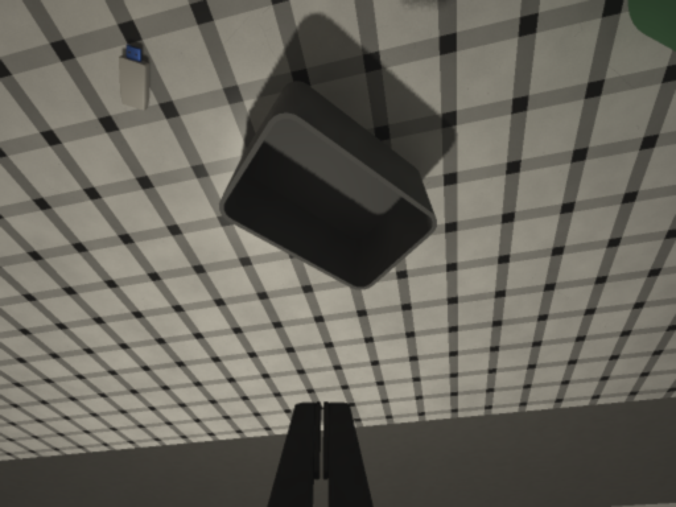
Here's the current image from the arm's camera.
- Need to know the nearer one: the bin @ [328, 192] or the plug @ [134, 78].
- the plug
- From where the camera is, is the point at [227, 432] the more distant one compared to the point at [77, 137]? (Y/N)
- Y
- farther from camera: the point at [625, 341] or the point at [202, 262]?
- the point at [625, 341]
